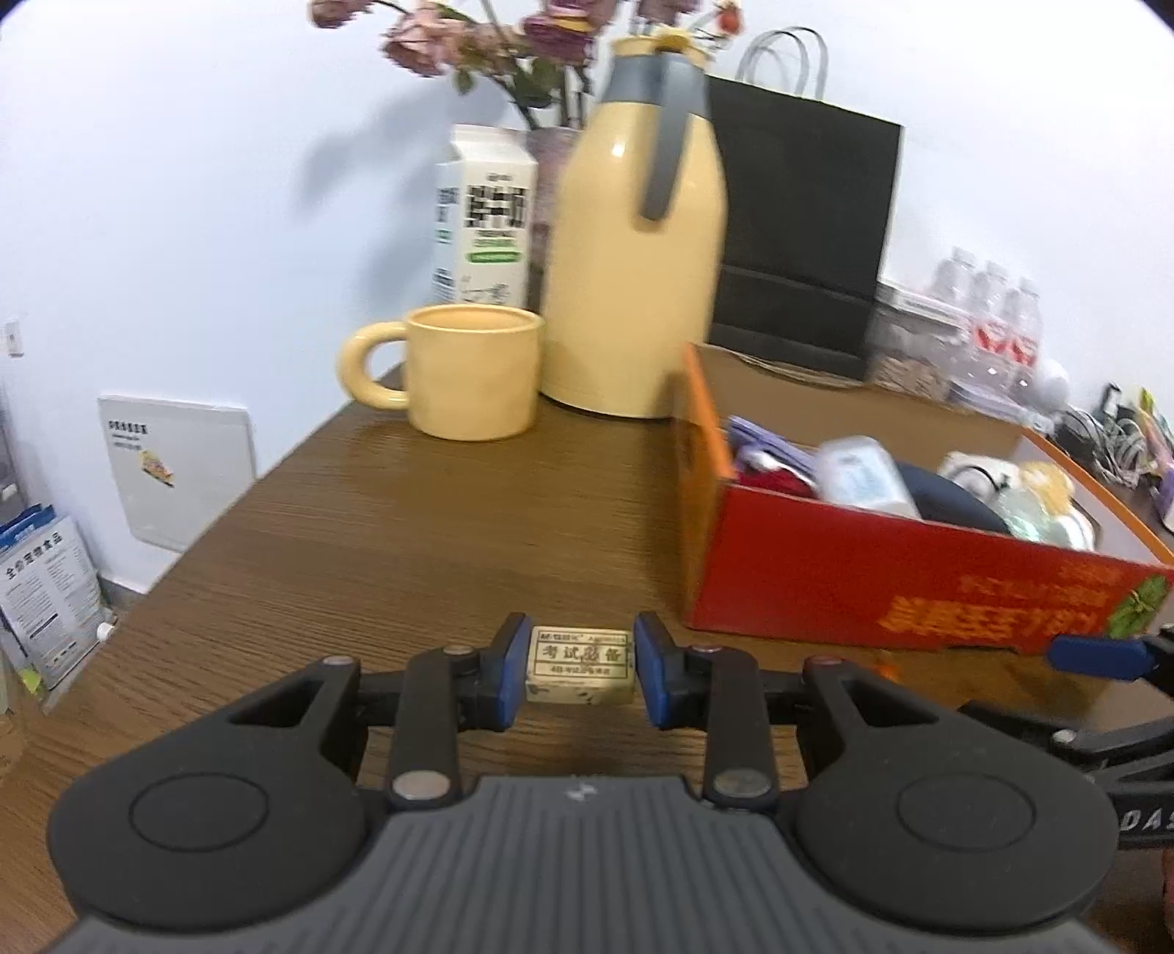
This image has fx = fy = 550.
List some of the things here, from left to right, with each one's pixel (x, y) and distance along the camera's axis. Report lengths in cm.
- yellow mug: [472, 370], 33.4 cm
- white milk carton: [486, 179], 41.6 cm
- flower vase: [552, 148], 43.4 cm
- yellow thermal jug: [637, 235], 35.3 cm
- red cardboard box: [758, 562], 19.8 cm
- black paper bag: [811, 183], 44.4 cm
- white plastic container: [857, 472], 22.9 cm
- clear plastic bottle: [952, 281], 53.9 cm
- clear plastic bottle: [985, 364], 55.1 cm
- white plastic container: [986, 401], 49.5 cm
- clear plastic bottle: [1025, 321], 52.8 cm

